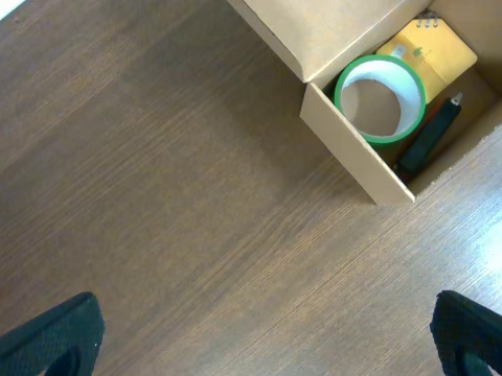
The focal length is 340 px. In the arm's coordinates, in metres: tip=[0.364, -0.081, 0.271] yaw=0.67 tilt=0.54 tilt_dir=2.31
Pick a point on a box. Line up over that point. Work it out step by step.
Box: at (320, 32)
Where the gripper would land: (282, 241)
Error right in the picture ~ 0.034 m
Error up in the picture ~ 0.183 m
Picture right, in the arm's axes = (cos(yaw), sin(yaw)) = (cos(0.67), sin(0.67)) = (0.784, 0.621)
Picture up, in the arm's axes = (-sin(yaw), cos(yaw)) = (-0.621, 0.784)
Move = error right * picture right + error up * picture up = 0.034 * (0.784, 0.621) + 0.183 * (-0.621, 0.784) = (-0.087, 0.165) m
Target = tip + move = (0.364, -0.081) + (-0.087, 0.165) = (0.277, 0.084) m
Length of the move = sqrt((-0.087)**2 + 0.165**2) = 0.187 m
Lined up to begin with (within 0.02 m)? 0.187 >= 0.02, so no
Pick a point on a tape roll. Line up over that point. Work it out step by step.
Tape roll: at (381, 68)
Where the gripper would land: (282, 241)
Error right in the picture ~ 0.103 m
Error up in the picture ~ 0.181 m
Picture right, in the arm's axes = (cos(yaw), sin(yaw)) = (cos(0.67), sin(0.67)) = (0.784, 0.621)
Picture up, in the arm's axes = (-sin(yaw), cos(yaw)) = (-0.621, 0.784)
Move = error right * picture right + error up * picture up = 0.103 * (0.784, 0.621) + 0.181 * (-0.621, 0.784) = (-0.032, 0.206) m
Target = tip + move = (0.364, -0.081) + (-0.032, 0.206) = (0.332, 0.125) m
Length of the move = sqrt((-0.032)**2 + 0.206**2) = 0.208 m
Lined up to begin with (within 0.02 m)? 0.208 >= 0.02, so no
